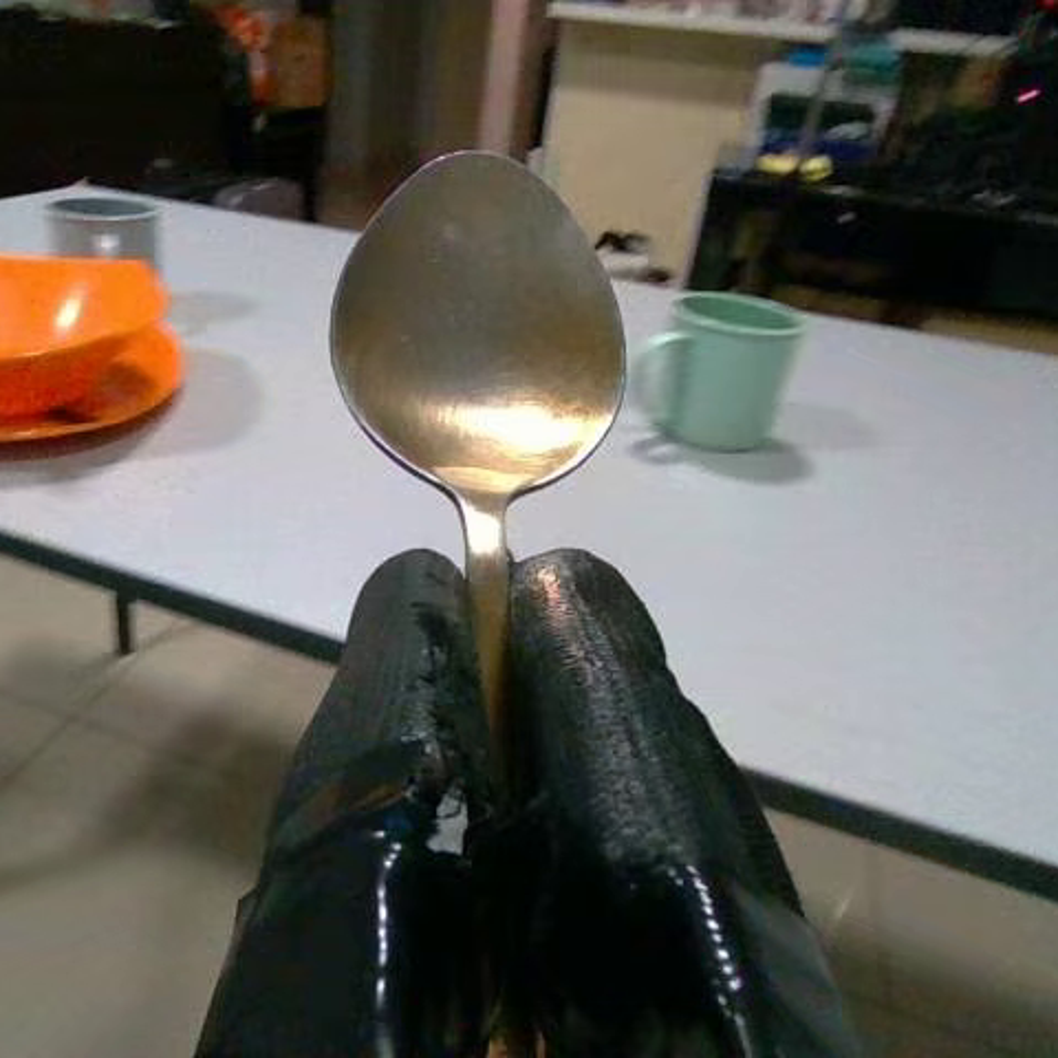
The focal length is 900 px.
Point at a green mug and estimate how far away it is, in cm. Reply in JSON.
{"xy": [710, 380], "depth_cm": 50.3}
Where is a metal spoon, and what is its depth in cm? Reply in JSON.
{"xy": [474, 314], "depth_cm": 12.5}
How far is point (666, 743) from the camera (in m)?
0.065
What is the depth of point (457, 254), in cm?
12.5
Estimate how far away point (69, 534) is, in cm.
39.3
